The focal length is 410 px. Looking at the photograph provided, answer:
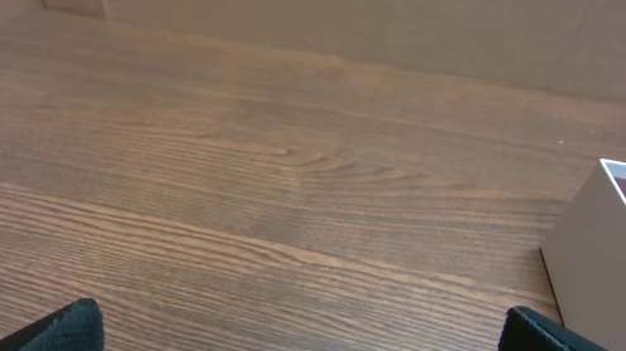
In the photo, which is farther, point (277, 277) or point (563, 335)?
point (277, 277)

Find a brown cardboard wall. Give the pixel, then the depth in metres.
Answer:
[404, 5], 0.541 metres

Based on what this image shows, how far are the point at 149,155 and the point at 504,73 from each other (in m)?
0.480

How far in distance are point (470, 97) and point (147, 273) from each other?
44.4cm

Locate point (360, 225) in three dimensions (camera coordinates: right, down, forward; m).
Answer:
(0.039, 0.041, 0.337)

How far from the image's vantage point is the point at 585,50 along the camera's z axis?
0.538 metres

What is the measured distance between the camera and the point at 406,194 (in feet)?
1.222

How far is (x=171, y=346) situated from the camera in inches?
9.52

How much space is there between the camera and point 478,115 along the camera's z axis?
503 mm

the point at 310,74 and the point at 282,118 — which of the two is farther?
the point at 310,74

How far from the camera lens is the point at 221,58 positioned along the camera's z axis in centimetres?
55.3

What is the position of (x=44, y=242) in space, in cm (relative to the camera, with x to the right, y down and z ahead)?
(-19.4, 4.8, 29.0)

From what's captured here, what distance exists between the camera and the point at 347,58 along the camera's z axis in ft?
1.946

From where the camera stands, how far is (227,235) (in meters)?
0.313

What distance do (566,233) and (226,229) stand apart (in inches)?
10.02

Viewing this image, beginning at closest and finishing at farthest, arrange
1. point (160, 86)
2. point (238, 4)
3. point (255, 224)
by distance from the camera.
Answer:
point (255, 224), point (160, 86), point (238, 4)

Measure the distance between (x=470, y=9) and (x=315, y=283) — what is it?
1.407ft

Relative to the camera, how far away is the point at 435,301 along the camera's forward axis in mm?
287
